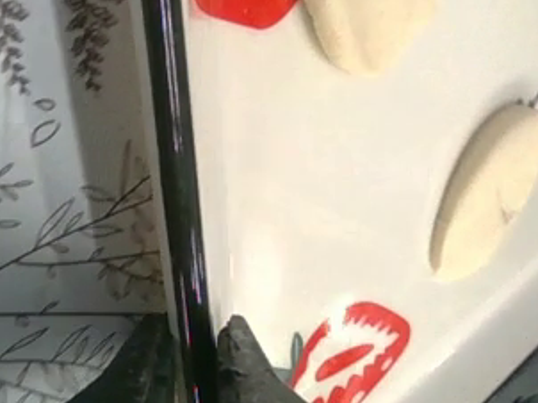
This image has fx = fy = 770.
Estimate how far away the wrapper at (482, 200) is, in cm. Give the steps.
Real size ≈ 5.5 cm
Edge pixels: (442, 281), (529, 106)
Size in pixels = sqrt((529 - 442)^2 + (281 - 106)^2) = 195 px
Depth = focal length * real size / size in pixels = 770 * 5.5 / 195 = 21.7 cm
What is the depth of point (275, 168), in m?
0.15
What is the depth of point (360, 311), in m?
0.20
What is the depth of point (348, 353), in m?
0.20
